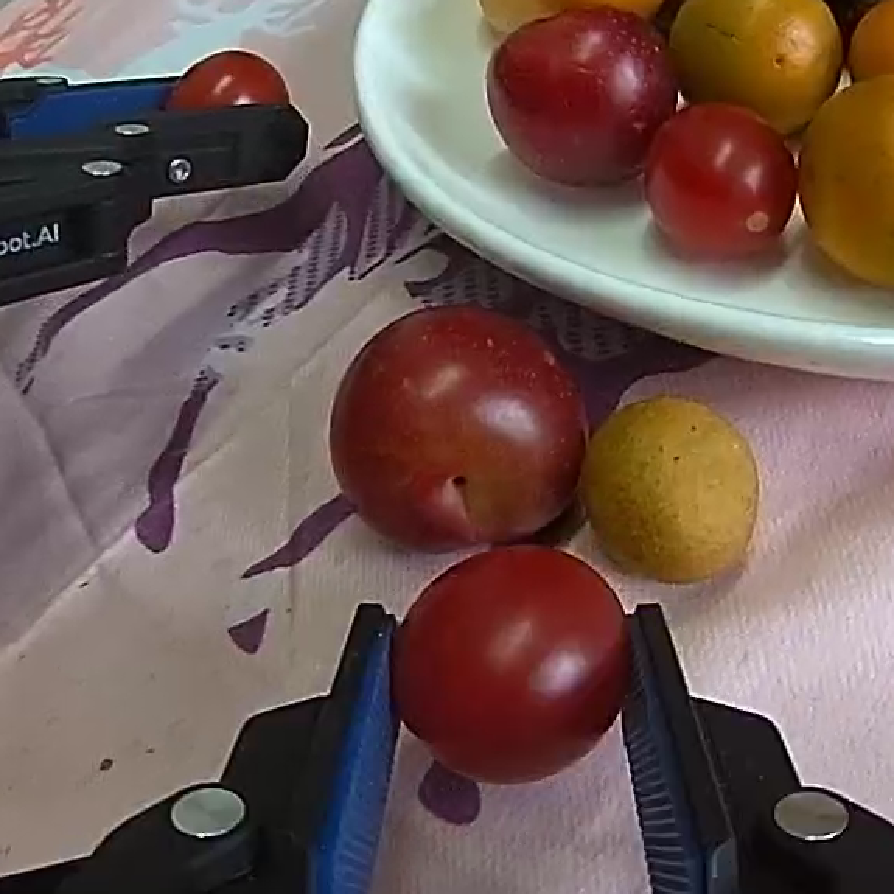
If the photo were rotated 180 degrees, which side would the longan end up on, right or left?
left
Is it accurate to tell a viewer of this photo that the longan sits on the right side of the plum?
yes
